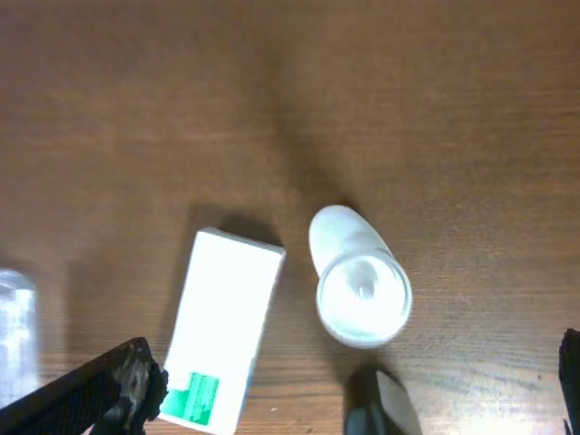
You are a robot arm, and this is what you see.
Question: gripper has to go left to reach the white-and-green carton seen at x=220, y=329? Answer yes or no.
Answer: Yes.

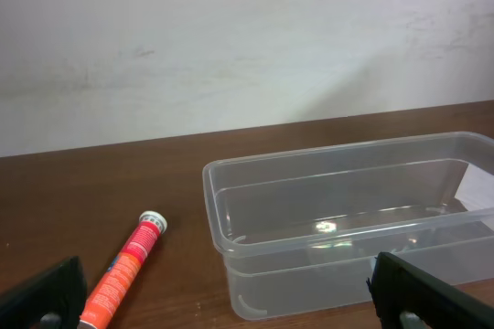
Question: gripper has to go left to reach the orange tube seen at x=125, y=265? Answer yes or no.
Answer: Yes.

